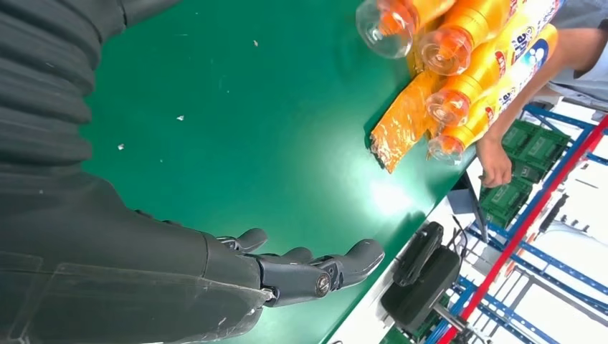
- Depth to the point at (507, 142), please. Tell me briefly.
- The point at (507, 142) appears at a camera distance of 280.0 cm.
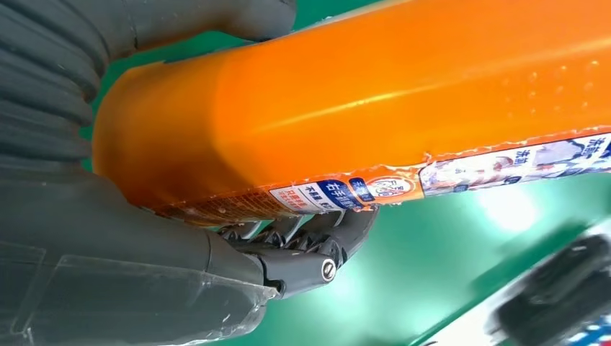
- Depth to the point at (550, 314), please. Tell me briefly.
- The point at (550, 314) appears at a camera distance of 68.8 cm.
